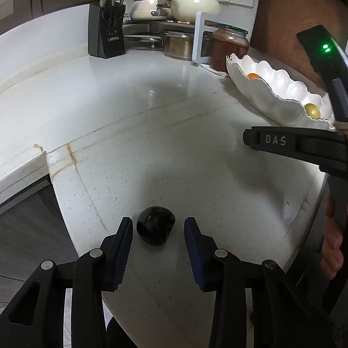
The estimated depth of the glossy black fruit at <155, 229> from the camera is 111 millimeters.
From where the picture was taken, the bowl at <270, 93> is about 185 millimeters away.
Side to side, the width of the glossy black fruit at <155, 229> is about 25 millimeters.
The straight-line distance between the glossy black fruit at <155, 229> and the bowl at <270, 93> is 242 millimeters.
